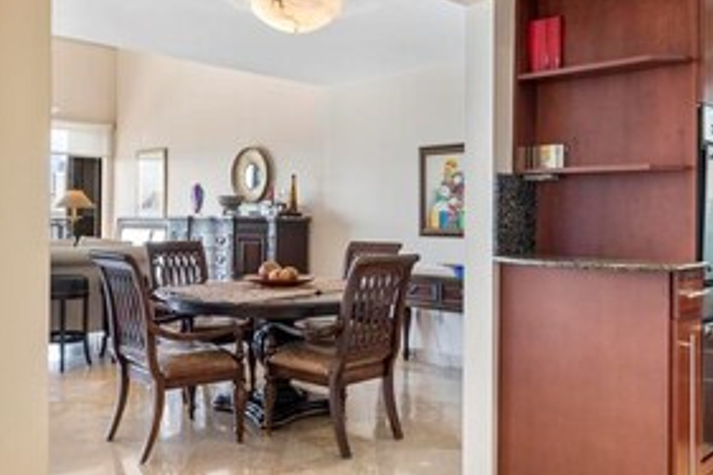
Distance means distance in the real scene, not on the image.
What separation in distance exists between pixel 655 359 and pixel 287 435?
7.09ft

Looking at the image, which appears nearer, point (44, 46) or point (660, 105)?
point (44, 46)

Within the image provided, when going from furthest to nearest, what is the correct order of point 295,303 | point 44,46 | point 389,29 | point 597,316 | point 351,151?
point 351,151, point 389,29, point 295,303, point 597,316, point 44,46

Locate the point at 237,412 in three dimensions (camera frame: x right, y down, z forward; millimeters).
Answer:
(-649, 934, 3786)

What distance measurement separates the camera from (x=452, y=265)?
5940 millimetres

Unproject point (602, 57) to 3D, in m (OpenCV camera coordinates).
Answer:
(0.95, -0.70, 2.76)

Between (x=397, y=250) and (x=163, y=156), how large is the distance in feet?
14.4

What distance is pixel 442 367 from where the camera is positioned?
578 centimetres

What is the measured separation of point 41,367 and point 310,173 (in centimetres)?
567

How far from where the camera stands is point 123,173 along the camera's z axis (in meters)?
9.38

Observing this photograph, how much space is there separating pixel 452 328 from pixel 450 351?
0.20 metres

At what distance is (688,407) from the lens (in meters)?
2.45

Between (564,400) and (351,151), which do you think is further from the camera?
(351,151)

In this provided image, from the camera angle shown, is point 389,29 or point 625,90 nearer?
point 625,90

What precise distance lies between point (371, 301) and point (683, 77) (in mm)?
1791

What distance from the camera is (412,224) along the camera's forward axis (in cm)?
624

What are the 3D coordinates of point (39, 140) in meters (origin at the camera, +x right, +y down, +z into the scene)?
(-0.69, -0.21, 1.48)

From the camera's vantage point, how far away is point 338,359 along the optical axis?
3.62 metres

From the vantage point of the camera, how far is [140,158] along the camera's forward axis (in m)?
9.04

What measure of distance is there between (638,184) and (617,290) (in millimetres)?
503

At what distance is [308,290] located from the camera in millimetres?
4177

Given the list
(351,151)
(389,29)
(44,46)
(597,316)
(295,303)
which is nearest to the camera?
(44,46)

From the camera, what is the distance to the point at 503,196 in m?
2.82
